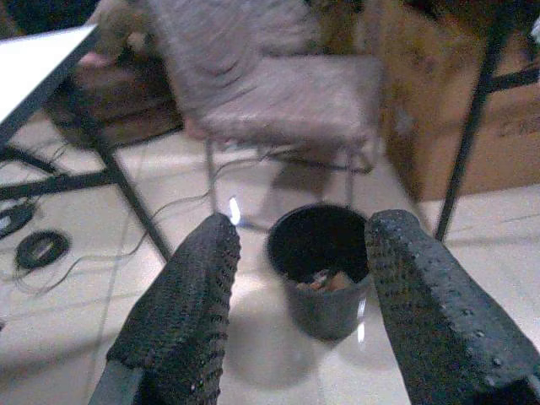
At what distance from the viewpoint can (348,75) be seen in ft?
2.910

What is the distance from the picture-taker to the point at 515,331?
66mm

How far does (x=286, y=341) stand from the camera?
0.852m

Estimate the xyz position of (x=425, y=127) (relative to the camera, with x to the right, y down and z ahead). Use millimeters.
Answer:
(416, -204, 945)

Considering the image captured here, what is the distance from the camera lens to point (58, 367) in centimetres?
87.3

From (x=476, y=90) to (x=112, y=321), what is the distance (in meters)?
1.041

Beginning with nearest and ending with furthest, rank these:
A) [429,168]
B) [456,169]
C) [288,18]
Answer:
[456,169], [429,168], [288,18]

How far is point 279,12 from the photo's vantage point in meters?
1.376

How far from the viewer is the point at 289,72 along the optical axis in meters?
0.954

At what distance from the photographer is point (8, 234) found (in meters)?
1.259

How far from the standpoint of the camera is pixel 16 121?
0.364 meters

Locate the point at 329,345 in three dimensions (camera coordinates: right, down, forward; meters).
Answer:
(0.133, 0.347, 0.831)

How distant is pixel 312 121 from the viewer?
0.760m

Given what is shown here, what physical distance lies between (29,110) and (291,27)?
103.9 cm

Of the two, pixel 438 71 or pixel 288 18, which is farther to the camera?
pixel 288 18

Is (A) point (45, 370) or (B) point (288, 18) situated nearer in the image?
(A) point (45, 370)

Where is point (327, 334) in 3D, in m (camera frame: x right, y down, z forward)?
(0.127, 0.316, 0.819)

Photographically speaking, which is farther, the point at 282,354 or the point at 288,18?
the point at 288,18

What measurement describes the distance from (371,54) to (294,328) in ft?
3.322

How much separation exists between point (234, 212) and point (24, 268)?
2.348 feet

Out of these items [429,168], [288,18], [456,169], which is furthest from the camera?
[288,18]

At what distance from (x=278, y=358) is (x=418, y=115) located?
75.5 cm

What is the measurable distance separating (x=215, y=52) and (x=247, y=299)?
66.0 cm
